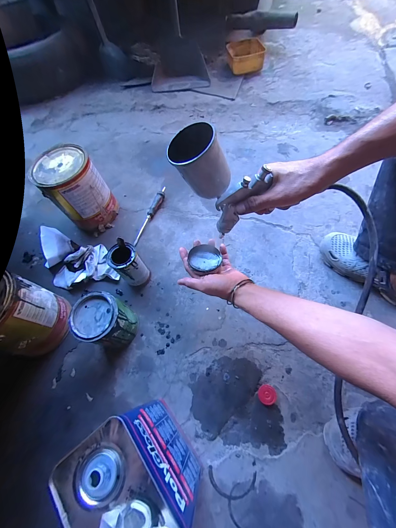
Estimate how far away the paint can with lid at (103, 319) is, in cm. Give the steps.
Opposite edges: (69, 319), (138, 320)
Actual span ~ 16.6 cm
Span in pixels = sqrt((138 - 69)**2 + (320 - 319)**2) = 69 px
Focal length ~ 220 px
Distance = focal length * actual span / span in pixels = 220 * 16.6 / 69 = 52.9 cm
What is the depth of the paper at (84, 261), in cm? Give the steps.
Opposite edges: (40, 226), (119, 279)
Actual span ~ 28.4 cm
Span in pixels = sqrt((119 - 40)**2 + (279 - 226)**2) = 95 px
Distance = focal length * actual span / span in pixels = 220 * 28.4 / 95 = 65.8 cm
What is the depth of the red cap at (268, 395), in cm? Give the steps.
Opposite edges: (267, 384), (267, 406)
Actual span ~ 4.8 cm
Span in pixels = 406 - 384 = 22 px
Distance = focal length * actual span / span in pixels = 220 * 4.8 / 22 = 48.0 cm
